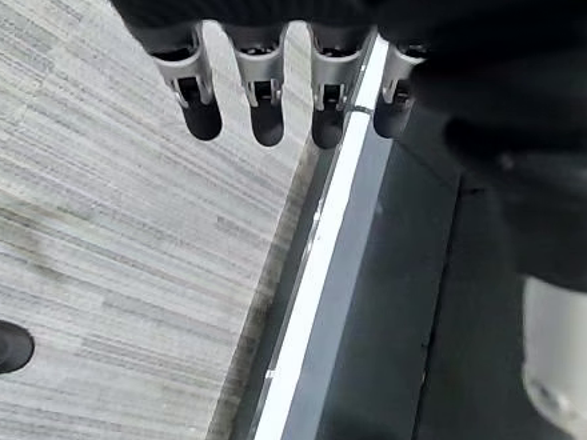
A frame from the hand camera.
Guess how far pixel 451,382 is from the lens. -> 716 mm.
How far does pixel 342,251 sit from pixel 95,386? -> 412 mm.
Which of pixel 342,251 and pixel 276,239 is at the front, depth-wise? -> Pixel 342,251.
Give me the depth of pixel 586,199. -> 45 mm.
